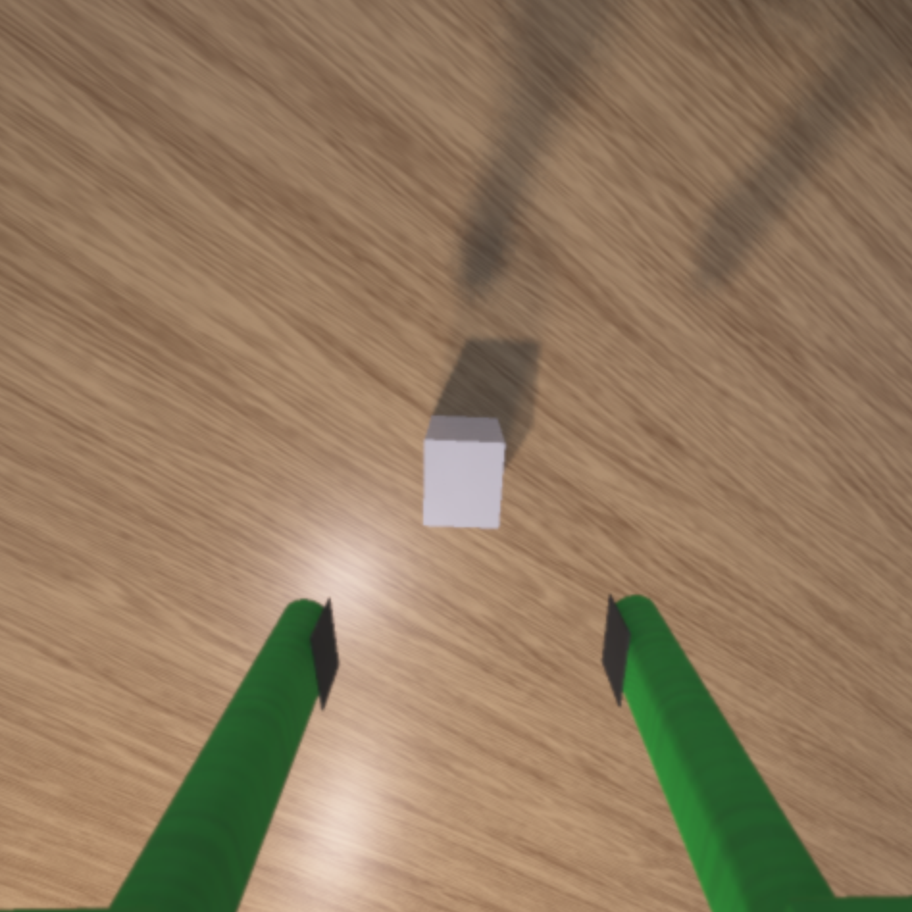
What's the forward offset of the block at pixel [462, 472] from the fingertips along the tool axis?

7.6 centimeters.

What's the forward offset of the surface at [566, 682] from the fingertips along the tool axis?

12.0 centimeters.

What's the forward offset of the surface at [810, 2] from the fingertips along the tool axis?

12.4 centimeters.

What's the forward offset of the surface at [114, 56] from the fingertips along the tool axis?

12.2 centimeters.

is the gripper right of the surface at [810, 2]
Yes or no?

No.

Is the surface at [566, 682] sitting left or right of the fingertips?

Right.

